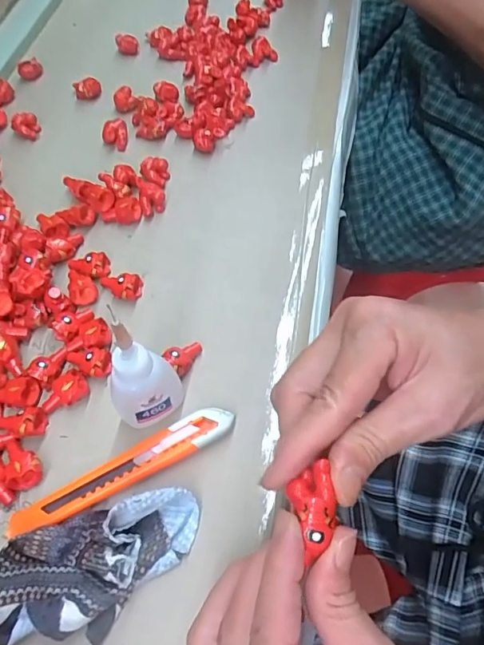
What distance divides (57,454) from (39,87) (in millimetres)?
322

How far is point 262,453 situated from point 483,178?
38.2 cm

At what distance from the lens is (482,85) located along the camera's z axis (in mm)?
449

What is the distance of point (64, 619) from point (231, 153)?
12.19 inches

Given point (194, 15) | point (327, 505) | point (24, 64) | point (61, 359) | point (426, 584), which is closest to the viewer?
point (327, 505)

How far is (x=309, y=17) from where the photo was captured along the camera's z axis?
0.489m

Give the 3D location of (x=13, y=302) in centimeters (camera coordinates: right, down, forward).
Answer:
(-13.8, -1.2, 29.6)

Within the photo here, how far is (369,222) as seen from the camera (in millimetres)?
539

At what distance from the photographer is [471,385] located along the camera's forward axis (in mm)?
194

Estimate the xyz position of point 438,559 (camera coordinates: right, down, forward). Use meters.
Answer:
(0.144, 0.173, 0.357)

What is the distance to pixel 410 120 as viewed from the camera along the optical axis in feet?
1.704

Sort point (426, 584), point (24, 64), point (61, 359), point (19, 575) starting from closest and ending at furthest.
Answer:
point (19, 575)
point (61, 359)
point (426, 584)
point (24, 64)

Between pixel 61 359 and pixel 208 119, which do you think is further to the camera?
pixel 208 119

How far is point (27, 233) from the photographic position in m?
0.322

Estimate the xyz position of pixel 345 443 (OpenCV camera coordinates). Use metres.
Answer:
(0.041, 0.048, 0.193)

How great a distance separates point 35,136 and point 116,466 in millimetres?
271

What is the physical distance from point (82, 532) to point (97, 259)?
6.29 inches

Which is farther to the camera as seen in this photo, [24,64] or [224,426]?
[24,64]

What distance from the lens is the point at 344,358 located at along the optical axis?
19.6cm

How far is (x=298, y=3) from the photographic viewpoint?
1.589 ft

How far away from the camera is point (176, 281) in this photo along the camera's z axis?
31.6 centimetres

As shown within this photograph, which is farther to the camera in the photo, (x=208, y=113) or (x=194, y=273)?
(x=208, y=113)

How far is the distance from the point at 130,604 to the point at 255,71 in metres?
0.400
